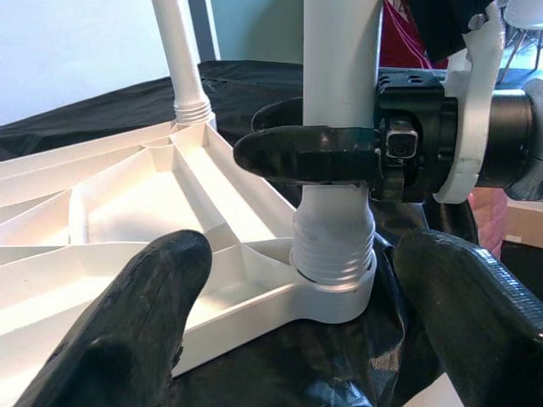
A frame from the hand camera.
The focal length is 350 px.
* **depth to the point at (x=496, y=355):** 63 millimeters
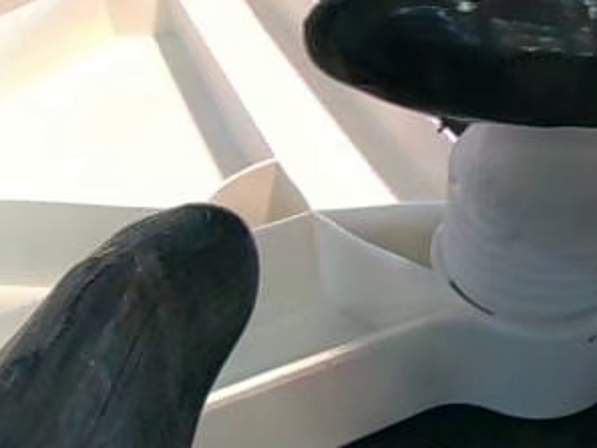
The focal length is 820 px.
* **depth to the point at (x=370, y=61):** 120 millimeters
